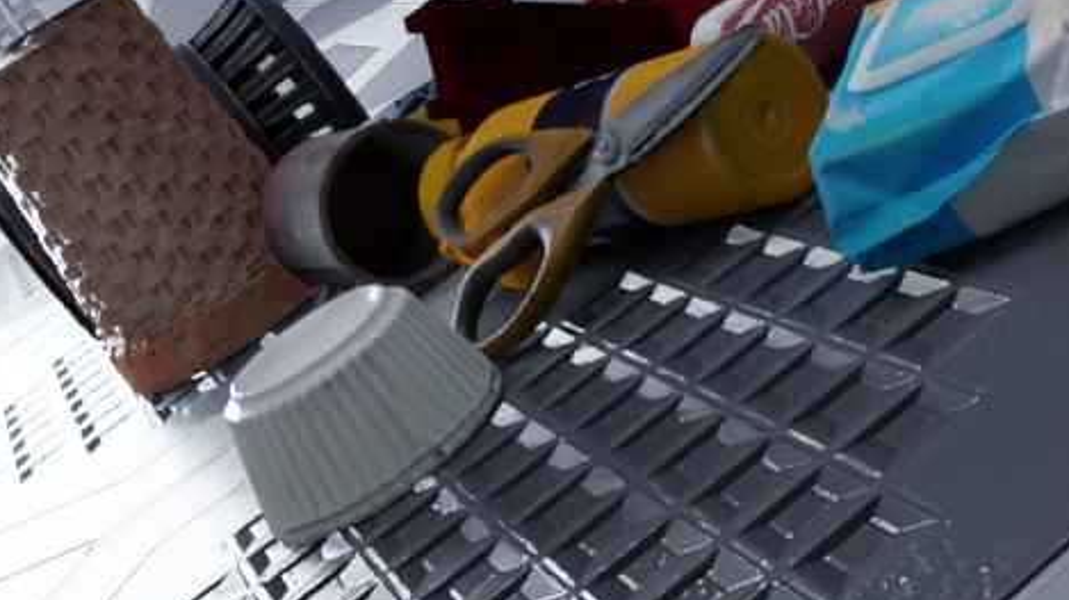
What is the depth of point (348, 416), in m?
0.849
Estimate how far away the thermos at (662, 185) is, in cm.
96.2
